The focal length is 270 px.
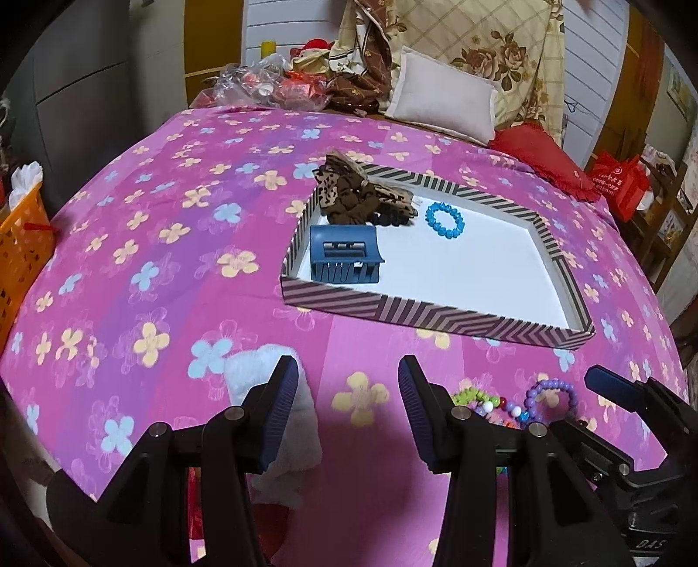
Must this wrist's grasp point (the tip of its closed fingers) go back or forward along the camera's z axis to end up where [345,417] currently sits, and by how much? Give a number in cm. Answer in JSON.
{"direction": "forward", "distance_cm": 4.6}

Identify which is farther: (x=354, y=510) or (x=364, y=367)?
(x=364, y=367)

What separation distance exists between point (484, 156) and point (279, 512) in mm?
680

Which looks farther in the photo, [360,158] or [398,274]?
[360,158]

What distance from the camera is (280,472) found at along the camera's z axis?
13.0 cm

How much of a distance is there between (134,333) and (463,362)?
30.0 cm

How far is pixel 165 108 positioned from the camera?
3.227 feet

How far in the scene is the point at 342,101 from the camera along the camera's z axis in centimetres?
74.7

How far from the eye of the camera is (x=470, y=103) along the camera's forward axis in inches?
28.65

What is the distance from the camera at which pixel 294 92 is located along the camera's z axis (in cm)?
68.9

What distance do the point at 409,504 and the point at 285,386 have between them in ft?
0.43

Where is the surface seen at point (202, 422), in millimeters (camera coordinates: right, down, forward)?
(-107, 94, 157)

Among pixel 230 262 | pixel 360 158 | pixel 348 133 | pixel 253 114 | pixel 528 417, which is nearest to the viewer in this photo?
pixel 528 417

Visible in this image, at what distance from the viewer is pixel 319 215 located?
30.5 cm

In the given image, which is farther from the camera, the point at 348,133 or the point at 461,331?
the point at 348,133

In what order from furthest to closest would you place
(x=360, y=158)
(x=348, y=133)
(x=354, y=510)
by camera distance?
1. (x=348, y=133)
2. (x=360, y=158)
3. (x=354, y=510)

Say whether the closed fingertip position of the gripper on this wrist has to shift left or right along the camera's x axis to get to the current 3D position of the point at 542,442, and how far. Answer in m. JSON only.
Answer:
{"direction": "right", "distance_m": 0.058}

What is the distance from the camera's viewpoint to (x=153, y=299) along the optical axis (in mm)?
213

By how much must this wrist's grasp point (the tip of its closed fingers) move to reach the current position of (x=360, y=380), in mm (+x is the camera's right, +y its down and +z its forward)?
(8, 31, 64)

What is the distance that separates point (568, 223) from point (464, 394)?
0.52 meters

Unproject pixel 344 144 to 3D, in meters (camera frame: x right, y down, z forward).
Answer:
(-0.010, -0.298, 0.479)

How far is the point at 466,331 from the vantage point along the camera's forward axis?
222 millimetres

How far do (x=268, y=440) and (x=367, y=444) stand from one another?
0.12 metres

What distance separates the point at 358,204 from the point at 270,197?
13.0 centimetres

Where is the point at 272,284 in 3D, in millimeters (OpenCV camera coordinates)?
(-72, -8, 242)

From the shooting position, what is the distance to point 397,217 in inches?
12.12

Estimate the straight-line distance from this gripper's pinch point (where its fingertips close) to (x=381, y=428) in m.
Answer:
0.08
